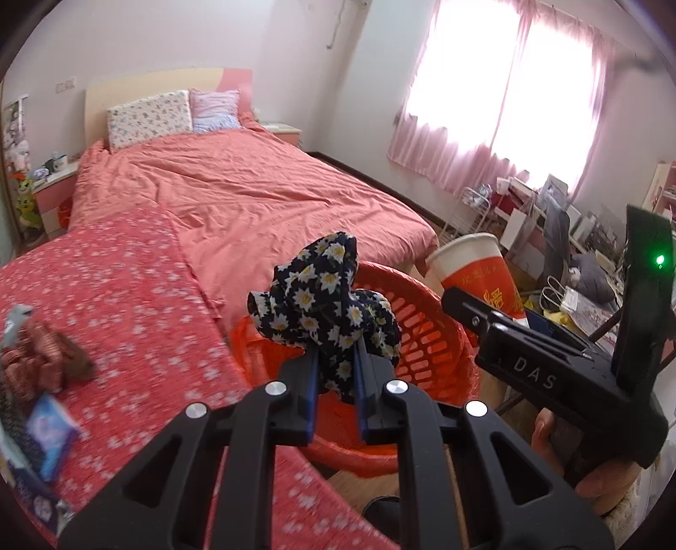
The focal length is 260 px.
<question>At what distance from the camera does point [273, 108] appear (meters)? Leave out the unit.</question>
<answer>2.17</answer>
<question>So how far away from us is point [475, 218] in this picture (meters)? Leave out the unit.</question>
<answer>1.96</answer>
<question>How far off is point [533, 364] from whoever took this picture (meters)? Leave out the unit.</question>
<answer>0.08</answer>
